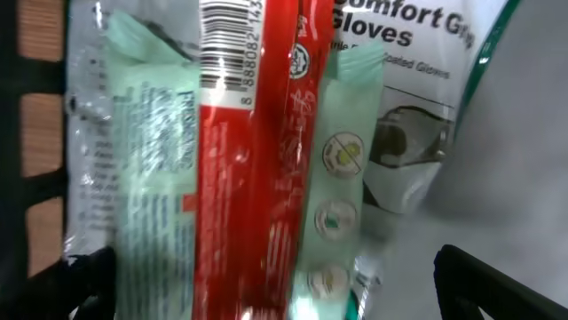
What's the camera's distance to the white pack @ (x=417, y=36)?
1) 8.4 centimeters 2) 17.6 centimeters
1
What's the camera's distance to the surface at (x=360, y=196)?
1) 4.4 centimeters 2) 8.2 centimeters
2
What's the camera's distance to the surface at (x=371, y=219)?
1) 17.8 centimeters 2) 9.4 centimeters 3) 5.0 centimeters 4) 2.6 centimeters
2
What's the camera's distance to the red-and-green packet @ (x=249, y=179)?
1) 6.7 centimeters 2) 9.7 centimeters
1
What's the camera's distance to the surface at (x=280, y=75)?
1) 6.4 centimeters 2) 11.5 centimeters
1
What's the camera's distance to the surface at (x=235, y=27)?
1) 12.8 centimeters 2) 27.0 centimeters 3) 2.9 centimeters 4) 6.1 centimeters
4
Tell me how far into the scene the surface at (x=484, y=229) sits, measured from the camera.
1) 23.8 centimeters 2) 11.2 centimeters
2
